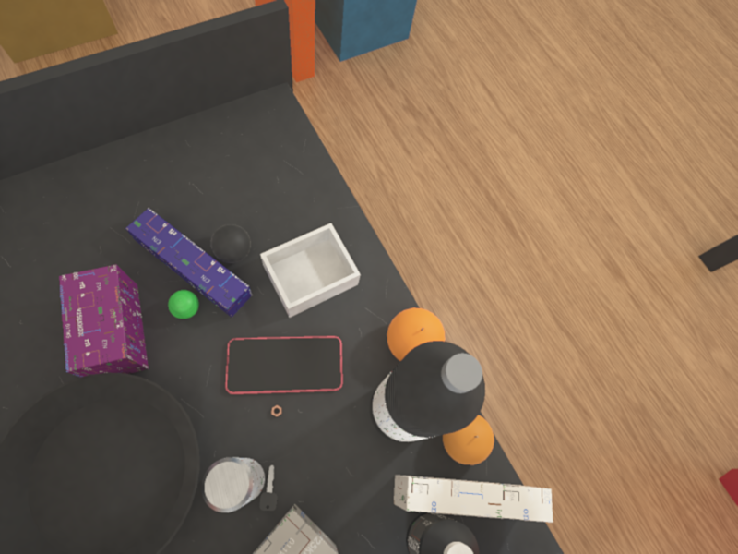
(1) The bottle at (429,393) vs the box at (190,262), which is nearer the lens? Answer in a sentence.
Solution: The bottle is closest.
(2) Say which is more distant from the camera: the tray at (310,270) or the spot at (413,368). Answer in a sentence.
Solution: The tray at (310,270) is further away.
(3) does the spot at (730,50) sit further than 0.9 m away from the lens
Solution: yep
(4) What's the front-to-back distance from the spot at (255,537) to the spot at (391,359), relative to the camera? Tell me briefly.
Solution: Close to 0.097 m.
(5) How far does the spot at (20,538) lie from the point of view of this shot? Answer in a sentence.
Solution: The camera is 0.564 m from the spot at (20,538).
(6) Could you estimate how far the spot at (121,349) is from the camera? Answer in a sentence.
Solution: Its depth is about 0.593 m.
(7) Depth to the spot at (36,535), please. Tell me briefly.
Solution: Roughly 0.578 m.
